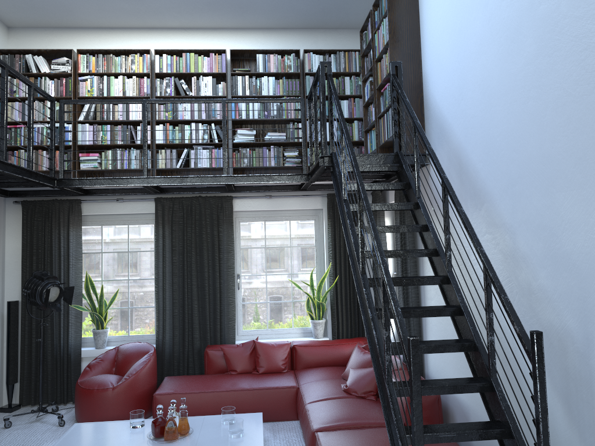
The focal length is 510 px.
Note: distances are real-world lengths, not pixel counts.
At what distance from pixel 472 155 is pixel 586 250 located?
1335 mm

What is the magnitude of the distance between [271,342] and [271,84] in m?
3.09

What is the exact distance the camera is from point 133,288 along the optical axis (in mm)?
6335

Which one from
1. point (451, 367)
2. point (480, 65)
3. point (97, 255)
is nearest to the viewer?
point (480, 65)

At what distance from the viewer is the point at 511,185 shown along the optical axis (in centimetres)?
306

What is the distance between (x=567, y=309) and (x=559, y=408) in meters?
0.53

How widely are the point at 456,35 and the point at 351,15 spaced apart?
2710 millimetres

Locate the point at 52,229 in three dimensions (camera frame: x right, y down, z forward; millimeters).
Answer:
(-2900, 317, 6096)

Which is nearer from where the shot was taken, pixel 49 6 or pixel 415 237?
pixel 415 237

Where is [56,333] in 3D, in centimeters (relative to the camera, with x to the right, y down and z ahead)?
(-279, 152, 596)

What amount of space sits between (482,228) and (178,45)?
15.1ft

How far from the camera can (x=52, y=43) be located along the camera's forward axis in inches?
250

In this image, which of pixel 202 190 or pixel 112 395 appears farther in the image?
pixel 202 190

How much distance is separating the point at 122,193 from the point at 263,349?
2525 millimetres

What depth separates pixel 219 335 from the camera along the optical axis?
20.0 feet

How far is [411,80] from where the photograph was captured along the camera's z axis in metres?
4.59

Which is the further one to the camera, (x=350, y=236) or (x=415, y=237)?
(x=415, y=237)

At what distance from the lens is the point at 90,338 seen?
245 inches

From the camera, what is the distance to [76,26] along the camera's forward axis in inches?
250

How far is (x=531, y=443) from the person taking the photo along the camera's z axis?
2.90 m

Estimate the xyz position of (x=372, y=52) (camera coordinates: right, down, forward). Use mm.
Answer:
(761, -1527, 5246)

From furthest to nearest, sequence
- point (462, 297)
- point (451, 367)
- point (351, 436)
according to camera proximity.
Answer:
point (451, 367), point (351, 436), point (462, 297)

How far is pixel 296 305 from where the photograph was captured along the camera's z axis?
6.48 meters
